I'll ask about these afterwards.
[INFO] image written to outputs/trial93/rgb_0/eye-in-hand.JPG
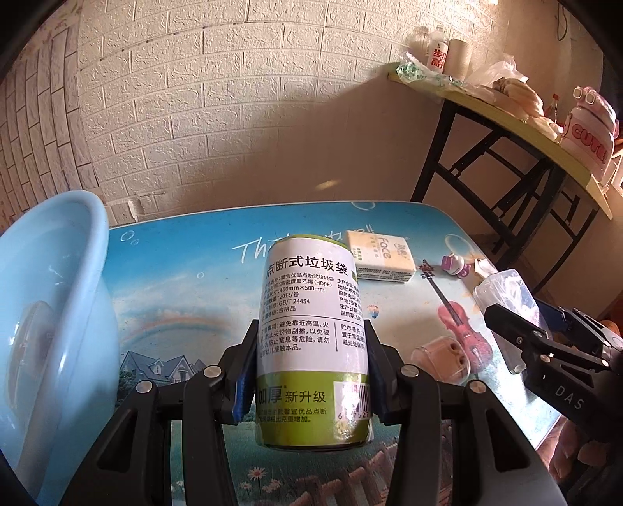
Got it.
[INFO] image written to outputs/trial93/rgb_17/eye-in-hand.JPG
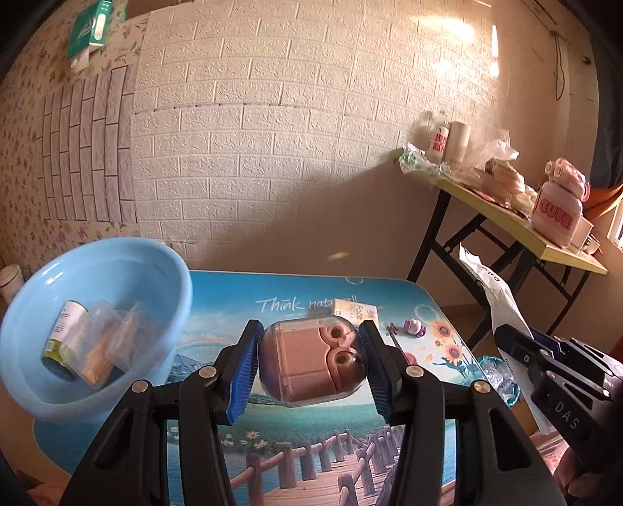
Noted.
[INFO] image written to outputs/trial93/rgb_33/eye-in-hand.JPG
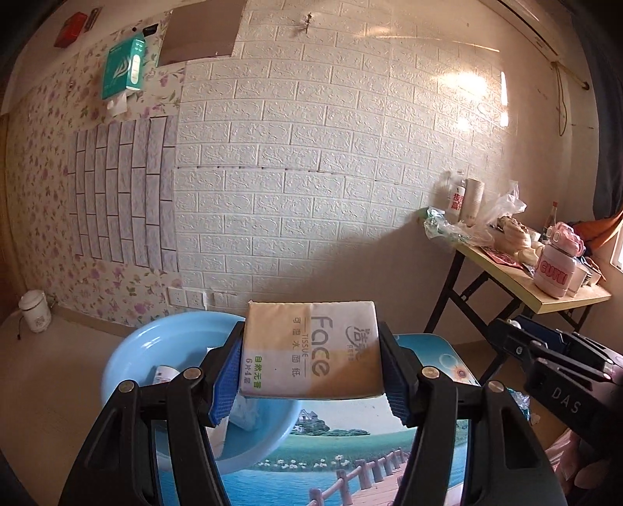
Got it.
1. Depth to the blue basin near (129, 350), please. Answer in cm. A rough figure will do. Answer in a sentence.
Seen from the camera, the blue basin near (129, 350) lies at a depth of 25 cm.
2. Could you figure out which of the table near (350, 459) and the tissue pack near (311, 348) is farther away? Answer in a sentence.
In this photo, of the table near (350, 459) and the tissue pack near (311, 348), the more distant one is the table.
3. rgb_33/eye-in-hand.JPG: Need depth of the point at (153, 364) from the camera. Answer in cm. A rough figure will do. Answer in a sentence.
The point at (153, 364) has a depth from the camera of 28 cm.
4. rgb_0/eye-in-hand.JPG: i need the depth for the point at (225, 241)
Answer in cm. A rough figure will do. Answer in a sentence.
From where the picture was taken, the point at (225, 241) is about 23 cm away.
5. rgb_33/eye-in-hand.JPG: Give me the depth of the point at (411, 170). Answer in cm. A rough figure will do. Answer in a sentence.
From where the picture was taken, the point at (411, 170) is about 75 cm away.
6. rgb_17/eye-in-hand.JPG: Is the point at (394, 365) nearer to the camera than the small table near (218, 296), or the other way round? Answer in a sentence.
In the comparison between the small table near (218, 296) and the point at (394, 365), the closer to the camera is the point at (394, 365).
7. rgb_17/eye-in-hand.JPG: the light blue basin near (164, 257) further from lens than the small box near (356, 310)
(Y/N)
N
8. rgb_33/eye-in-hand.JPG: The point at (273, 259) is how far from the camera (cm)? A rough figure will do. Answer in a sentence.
The distance between the lens and the point at (273, 259) is 86 cm.
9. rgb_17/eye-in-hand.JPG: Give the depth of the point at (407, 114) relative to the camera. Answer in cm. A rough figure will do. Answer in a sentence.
The camera sees the point at (407, 114) at a depth of 63 cm.
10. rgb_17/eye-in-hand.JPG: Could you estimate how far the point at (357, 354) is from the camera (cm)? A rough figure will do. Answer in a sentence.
The camera depth at the point at (357, 354) is 10 cm.
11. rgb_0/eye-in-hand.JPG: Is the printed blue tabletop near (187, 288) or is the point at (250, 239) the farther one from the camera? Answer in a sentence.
Of the printed blue tabletop near (187, 288) and the point at (250, 239), the one with the larger depth is the point at (250, 239).
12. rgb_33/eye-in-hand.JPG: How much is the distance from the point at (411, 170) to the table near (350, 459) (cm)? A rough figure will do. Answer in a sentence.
As the crow flies, the point at (411, 170) to the table near (350, 459) is 84 cm.
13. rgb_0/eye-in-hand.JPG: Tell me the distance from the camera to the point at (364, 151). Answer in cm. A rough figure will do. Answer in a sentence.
The point at (364, 151) sits 69 cm from the camera.
